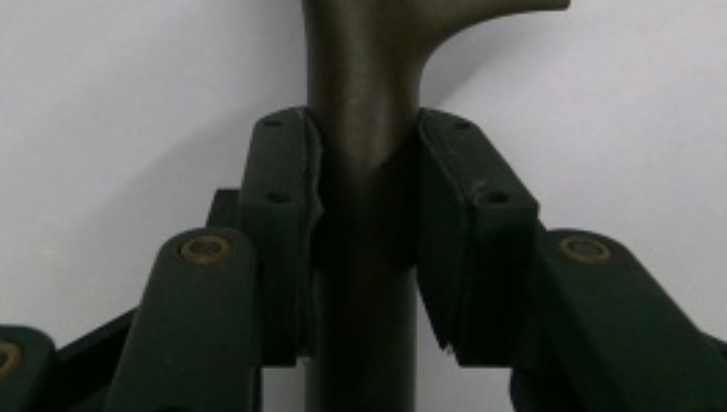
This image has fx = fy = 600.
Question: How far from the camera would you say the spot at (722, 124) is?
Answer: 12.8 centimeters

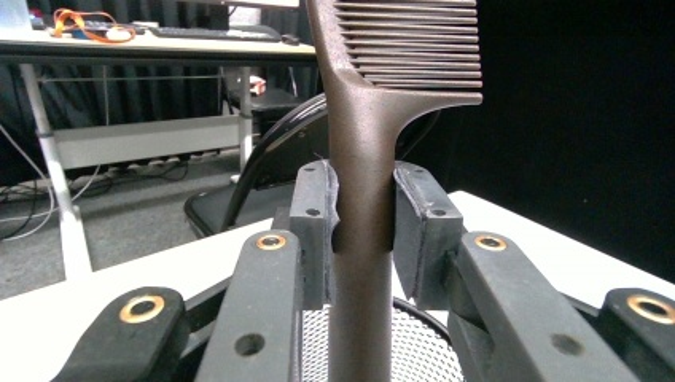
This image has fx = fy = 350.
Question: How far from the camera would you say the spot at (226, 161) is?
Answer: 212.8 centimeters

